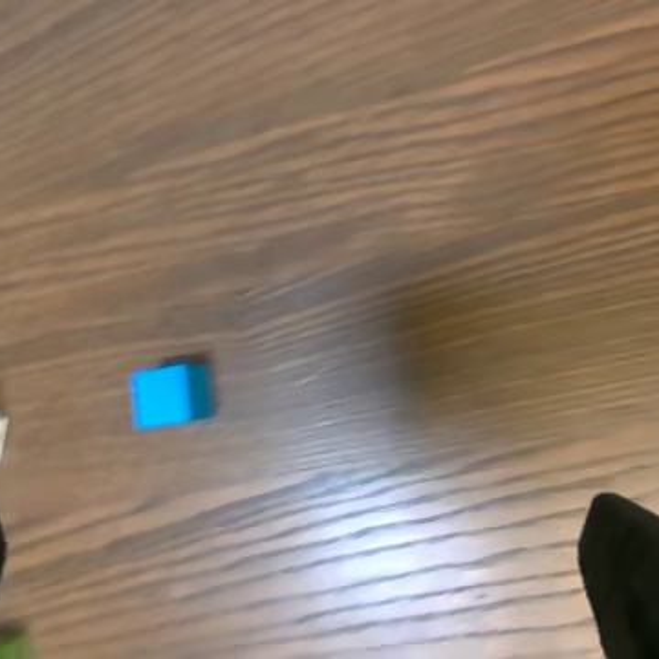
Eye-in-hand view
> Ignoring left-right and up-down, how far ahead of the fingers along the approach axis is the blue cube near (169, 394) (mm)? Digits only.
146
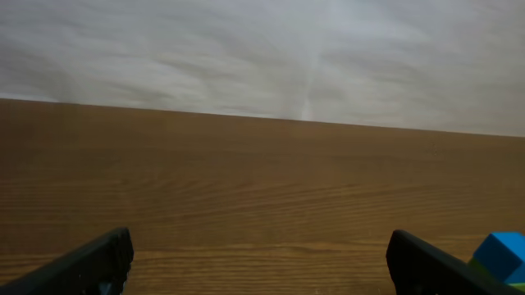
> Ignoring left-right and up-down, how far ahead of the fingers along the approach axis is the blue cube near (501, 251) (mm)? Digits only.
94
